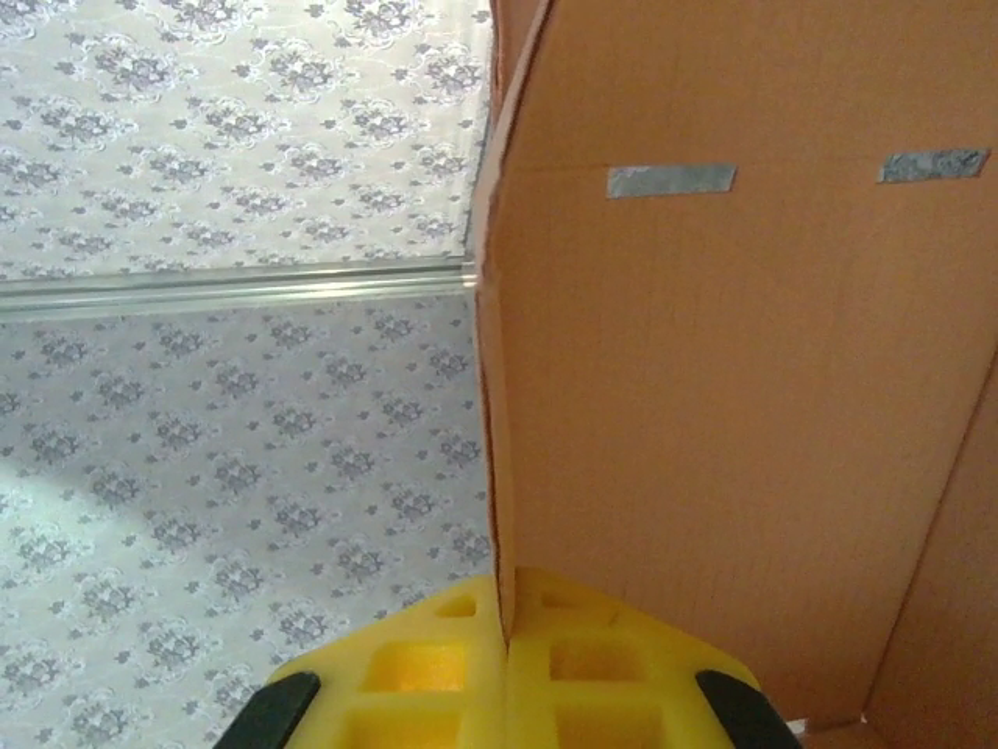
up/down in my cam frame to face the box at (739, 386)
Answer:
up
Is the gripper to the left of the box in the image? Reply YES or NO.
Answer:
YES
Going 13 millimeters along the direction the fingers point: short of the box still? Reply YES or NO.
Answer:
YES
